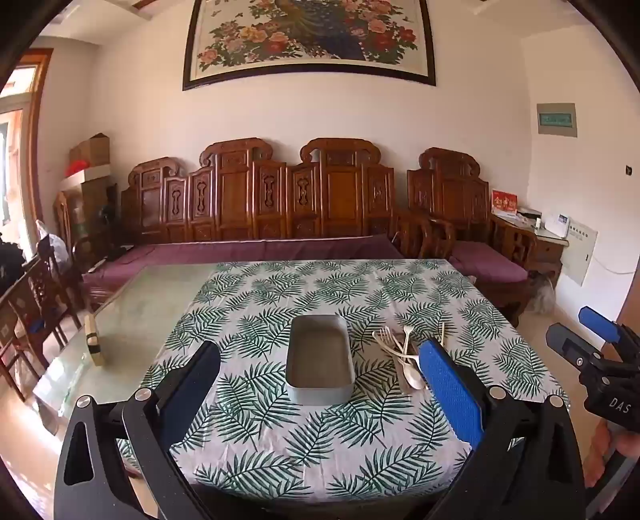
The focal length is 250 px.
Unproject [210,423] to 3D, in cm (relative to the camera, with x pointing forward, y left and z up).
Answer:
(34.5, 19.4, -26.9)

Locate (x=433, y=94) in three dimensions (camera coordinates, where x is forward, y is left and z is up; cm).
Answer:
(128.0, -81.7, 127.3)

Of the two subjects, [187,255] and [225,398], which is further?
[187,255]

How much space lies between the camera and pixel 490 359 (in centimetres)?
46.2

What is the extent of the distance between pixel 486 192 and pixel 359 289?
4.957ft

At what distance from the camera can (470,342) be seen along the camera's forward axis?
1.724 feet

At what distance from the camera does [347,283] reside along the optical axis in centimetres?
80.8

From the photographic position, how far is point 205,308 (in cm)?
66.9

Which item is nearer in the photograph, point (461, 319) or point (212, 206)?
point (461, 319)

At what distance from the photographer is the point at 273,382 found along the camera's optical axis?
17.60 inches

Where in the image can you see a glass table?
[132, 316]

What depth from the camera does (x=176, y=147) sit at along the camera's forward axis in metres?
1.412

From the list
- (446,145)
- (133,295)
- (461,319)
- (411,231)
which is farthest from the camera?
(446,145)

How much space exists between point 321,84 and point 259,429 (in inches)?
70.24

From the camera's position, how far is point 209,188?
59.03 inches

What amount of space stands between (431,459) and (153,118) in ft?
7.601

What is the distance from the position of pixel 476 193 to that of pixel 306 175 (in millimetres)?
1254

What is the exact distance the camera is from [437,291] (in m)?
0.755
